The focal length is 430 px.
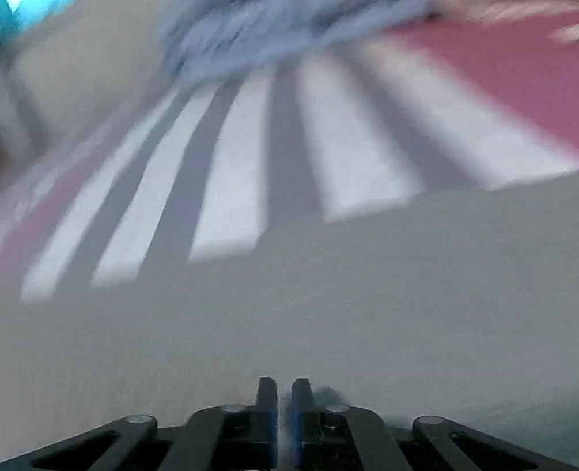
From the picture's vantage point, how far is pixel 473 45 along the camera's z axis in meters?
0.54

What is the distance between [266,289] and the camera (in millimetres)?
252

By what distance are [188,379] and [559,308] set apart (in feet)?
0.62

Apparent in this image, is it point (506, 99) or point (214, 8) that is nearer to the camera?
point (506, 99)

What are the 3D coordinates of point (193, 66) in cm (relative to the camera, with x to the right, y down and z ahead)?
(-18.7, -33.8, 79.3)

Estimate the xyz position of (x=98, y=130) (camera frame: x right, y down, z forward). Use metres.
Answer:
(-0.469, -0.272, 0.977)

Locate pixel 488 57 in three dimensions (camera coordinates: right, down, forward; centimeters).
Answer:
(25.3, -23.6, 48.2)

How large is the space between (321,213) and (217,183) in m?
0.14

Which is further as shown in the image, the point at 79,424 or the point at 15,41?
the point at 15,41

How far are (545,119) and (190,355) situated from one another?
0.34 m

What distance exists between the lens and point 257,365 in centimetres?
20.6

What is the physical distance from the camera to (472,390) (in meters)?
0.16

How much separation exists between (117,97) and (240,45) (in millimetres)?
1080

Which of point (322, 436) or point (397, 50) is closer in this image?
point (322, 436)

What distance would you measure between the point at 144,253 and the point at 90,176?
14.24 inches

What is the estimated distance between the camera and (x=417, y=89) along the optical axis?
0.45 m

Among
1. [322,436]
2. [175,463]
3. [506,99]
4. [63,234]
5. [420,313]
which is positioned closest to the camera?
[175,463]

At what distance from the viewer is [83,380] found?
0.784 ft

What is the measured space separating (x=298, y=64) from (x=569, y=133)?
0.51 meters

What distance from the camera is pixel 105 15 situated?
1473 mm

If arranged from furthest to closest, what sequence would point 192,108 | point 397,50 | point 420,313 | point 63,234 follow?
point 192,108 → point 397,50 → point 63,234 → point 420,313

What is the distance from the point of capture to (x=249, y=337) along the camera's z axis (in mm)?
224

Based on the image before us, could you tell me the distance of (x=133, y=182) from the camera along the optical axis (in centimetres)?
50.9
